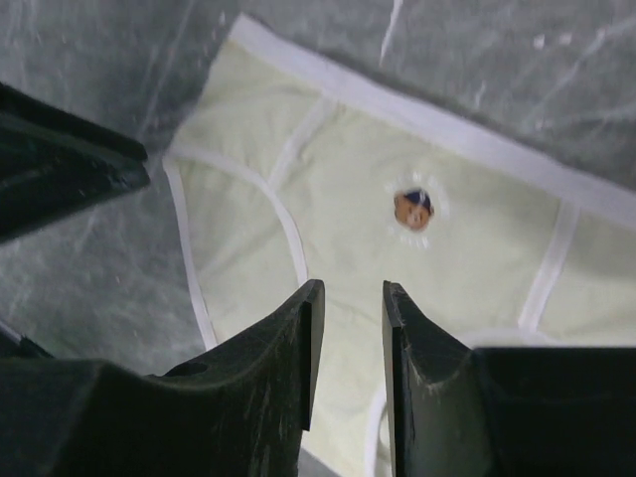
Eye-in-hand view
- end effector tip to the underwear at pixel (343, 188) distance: 102 millimetres
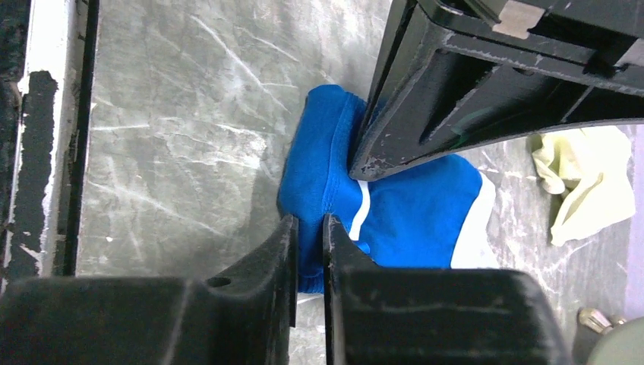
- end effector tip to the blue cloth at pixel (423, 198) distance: 76 millimetres
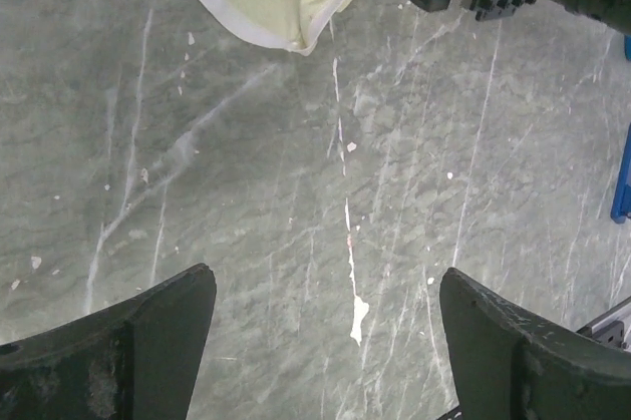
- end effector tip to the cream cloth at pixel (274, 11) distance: 203 millimetres
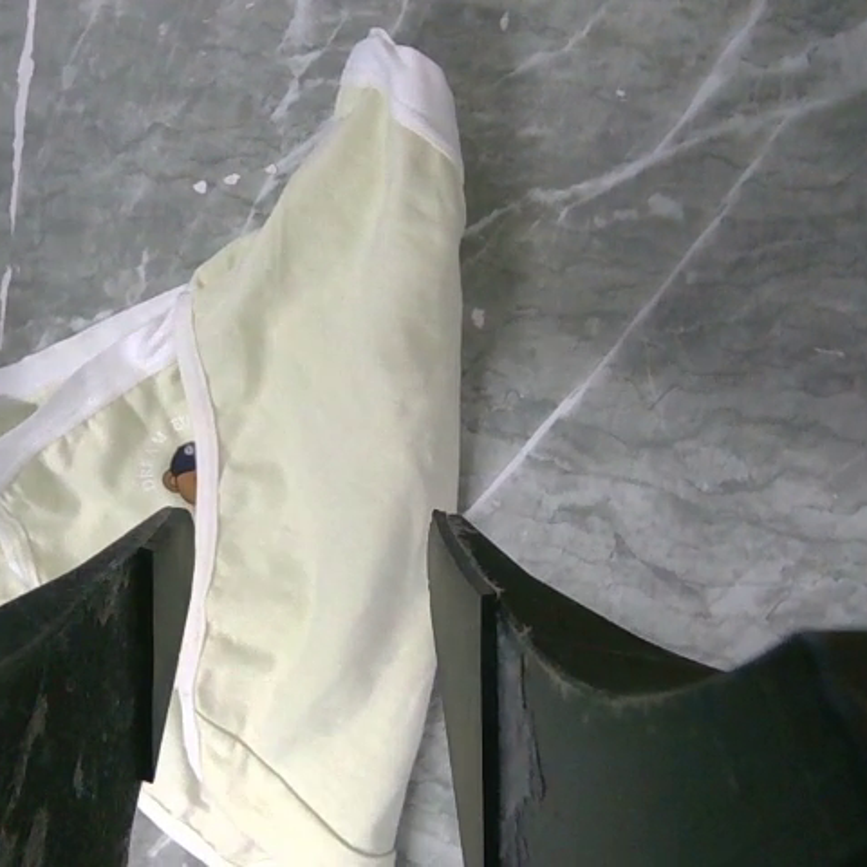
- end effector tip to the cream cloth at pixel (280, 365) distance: 86 millimetres
